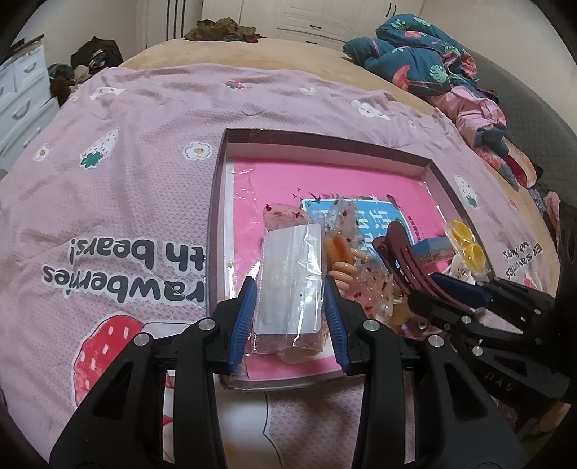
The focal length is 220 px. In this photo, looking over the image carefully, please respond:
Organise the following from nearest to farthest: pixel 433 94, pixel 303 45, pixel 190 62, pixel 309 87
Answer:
1. pixel 309 87
2. pixel 190 62
3. pixel 433 94
4. pixel 303 45

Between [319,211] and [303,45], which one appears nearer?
[319,211]

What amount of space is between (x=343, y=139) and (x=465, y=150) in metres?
0.514

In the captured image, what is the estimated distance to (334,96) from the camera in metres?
0.408

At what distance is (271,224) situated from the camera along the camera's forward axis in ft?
0.528

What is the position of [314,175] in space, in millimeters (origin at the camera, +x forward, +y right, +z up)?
(247, 30, 62)

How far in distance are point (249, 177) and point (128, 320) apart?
17.6 centimetres

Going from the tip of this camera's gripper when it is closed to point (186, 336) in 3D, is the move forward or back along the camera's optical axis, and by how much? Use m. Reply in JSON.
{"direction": "back", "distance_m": 0.062}

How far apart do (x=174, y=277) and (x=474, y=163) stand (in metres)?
0.688

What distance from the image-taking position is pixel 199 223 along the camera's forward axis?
18.1 centimetres

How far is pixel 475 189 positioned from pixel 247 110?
0.450 meters

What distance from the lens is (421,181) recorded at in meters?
0.300

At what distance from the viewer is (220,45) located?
705 millimetres

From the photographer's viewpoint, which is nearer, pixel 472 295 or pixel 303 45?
pixel 472 295

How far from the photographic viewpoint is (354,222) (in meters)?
0.177

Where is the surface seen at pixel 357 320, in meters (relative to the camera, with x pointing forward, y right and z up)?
(0.083, 0.028, -0.037)

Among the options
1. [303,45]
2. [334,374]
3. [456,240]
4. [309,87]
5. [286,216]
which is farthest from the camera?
[303,45]

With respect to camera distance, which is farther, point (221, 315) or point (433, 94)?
point (433, 94)

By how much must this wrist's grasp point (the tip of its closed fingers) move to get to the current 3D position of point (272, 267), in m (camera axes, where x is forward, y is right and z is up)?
(0.003, -0.009, 0.012)

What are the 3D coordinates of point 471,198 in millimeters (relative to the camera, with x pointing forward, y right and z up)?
(305, 339, 57)

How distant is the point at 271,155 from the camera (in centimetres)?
24.0

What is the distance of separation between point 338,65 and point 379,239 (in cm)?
96.2

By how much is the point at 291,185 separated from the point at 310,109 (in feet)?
0.615

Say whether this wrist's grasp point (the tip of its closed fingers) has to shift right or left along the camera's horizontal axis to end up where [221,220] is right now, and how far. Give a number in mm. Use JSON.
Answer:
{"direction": "left", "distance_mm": 54}

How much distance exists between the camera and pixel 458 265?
171 millimetres

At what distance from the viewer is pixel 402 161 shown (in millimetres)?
277

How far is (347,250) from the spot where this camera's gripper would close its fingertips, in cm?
5.1
